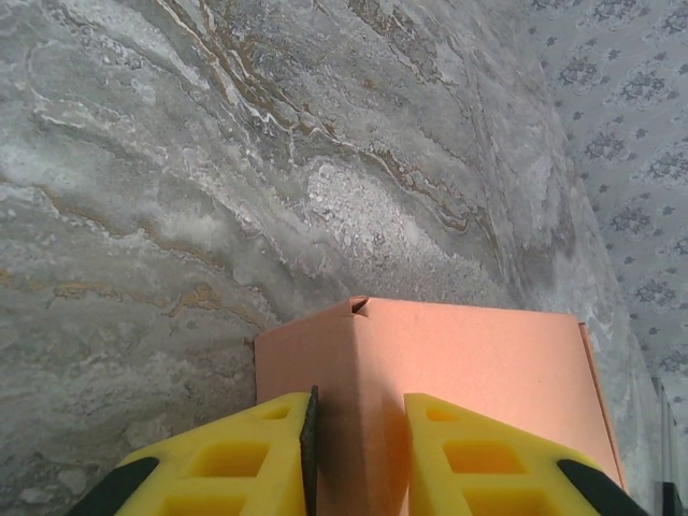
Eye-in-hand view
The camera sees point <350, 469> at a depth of 8.2 centimetres.
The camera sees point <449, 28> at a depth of 31.7 centimetres.
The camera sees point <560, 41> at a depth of 60.8 centimetres.
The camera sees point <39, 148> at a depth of 8.9 centimetres.
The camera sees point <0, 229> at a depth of 8.1 centimetres.
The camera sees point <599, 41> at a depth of 58.0 centimetres.
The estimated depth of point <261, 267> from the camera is 12.6 centimetres.
